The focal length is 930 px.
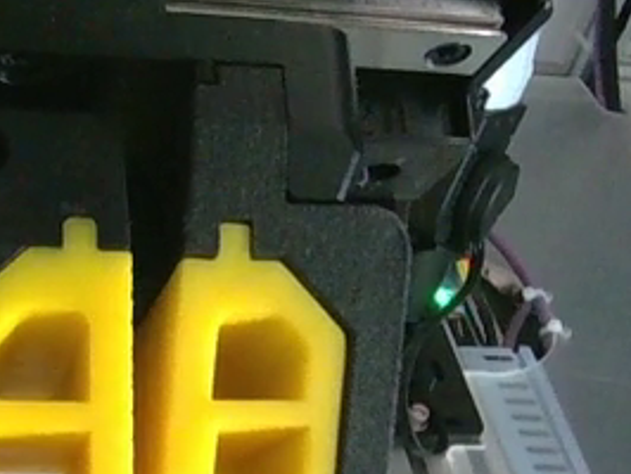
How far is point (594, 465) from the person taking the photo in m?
0.479

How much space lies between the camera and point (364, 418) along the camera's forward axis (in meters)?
0.106

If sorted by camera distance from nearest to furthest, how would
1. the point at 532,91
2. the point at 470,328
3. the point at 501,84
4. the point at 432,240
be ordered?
the point at 501,84 → the point at 432,240 → the point at 470,328 → the point at 532,91

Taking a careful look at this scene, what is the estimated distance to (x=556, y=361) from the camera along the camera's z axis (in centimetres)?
53.4

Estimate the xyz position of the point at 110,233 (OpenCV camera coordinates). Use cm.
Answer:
(-2.2, 0.0, 9.7)

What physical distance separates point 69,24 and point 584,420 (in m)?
0.451

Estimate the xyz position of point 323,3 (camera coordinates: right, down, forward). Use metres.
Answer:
(0.001, -0.028, 0.117)

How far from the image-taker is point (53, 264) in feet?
0.308

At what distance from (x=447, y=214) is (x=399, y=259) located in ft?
1.210

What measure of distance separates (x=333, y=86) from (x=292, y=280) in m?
0.022

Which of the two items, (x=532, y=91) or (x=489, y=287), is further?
(x=532, y=91)

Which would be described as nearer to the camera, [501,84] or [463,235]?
[501,84]

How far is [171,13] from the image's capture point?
103 mm

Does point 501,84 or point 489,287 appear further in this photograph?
point 489,287

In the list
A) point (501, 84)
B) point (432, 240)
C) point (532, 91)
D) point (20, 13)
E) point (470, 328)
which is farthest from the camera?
point (532, 91)

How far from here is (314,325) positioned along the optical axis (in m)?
0.104

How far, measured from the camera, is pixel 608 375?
534mm

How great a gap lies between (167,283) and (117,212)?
0.039 feet

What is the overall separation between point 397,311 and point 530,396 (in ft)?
1.380

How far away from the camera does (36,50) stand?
9.6cm

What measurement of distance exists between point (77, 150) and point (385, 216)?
3.5cm

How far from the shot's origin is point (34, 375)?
101 mm

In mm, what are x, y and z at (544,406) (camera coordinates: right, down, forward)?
(116, 89, 504)
